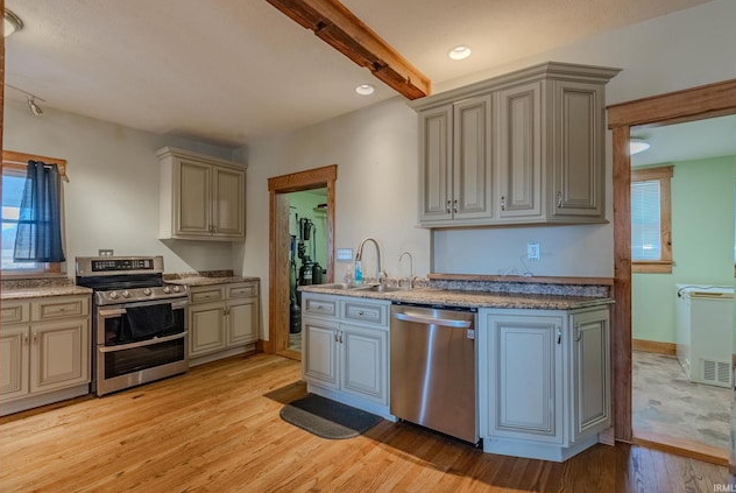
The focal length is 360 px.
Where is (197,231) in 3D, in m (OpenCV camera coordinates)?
(-1.96, -0.18, 4.12)

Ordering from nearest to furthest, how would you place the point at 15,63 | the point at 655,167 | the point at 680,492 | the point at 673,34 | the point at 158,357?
the point at 680,492
the point at 673,34
the point at 15,63
the point at 158,357
the point at 655,167

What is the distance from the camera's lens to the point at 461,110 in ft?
8.68

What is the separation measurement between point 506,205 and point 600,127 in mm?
776

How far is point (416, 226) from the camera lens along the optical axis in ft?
10.0

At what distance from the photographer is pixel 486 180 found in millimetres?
2555

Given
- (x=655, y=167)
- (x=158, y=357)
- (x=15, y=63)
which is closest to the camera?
(x=15, y=63)

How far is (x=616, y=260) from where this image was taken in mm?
2325

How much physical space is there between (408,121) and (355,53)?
0.96 metres

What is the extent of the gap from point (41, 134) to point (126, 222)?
41.0 inches

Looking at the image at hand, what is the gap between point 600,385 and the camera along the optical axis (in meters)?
2.22

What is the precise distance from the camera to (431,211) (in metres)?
2.80

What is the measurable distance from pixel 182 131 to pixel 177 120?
0.34m

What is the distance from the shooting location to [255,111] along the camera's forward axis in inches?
142

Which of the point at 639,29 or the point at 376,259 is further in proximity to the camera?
the point at 376,259

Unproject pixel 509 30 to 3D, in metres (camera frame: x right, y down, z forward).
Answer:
(0.93, -1.42, 2.34)

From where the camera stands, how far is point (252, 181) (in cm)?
460

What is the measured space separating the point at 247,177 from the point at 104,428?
3.05 m

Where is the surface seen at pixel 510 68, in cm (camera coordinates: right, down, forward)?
(109, -136, 272)

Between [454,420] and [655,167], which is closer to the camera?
[454,420]

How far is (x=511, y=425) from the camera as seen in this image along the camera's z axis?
2.13 m

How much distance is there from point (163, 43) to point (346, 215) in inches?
78.9

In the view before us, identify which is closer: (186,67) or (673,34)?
(673,34)
